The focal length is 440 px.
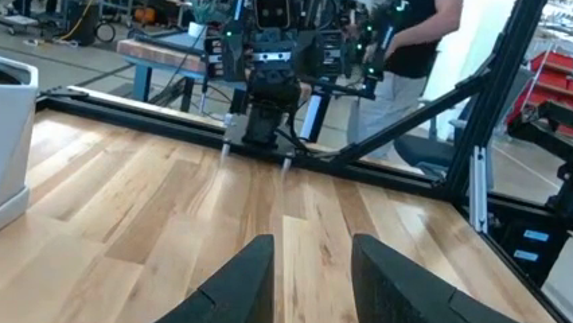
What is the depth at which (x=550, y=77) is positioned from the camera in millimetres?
4603

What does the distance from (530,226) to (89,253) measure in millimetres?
764

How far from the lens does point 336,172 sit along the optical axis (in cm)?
78.7

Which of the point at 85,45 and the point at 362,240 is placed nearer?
the point at 362,240

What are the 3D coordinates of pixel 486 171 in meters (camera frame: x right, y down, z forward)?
(0.343, 0.018, 0.753)

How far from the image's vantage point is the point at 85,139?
0.654 meters

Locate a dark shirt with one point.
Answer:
[421,2]

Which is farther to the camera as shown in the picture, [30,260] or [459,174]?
[459,174]

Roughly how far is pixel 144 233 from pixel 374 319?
0.397 m

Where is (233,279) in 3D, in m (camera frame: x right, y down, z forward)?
(-0.010, 0.021, 0.078)

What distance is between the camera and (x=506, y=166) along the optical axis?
3.775 metres

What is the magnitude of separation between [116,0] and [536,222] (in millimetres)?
4901

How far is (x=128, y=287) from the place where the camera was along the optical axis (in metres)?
0.362

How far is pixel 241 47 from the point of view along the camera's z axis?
0.569 meters

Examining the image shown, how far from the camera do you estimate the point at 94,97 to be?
32.13 inches

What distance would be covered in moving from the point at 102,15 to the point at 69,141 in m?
4.769

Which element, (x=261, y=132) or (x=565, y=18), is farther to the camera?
(x=565, y=18)

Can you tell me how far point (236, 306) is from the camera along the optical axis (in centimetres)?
6.7
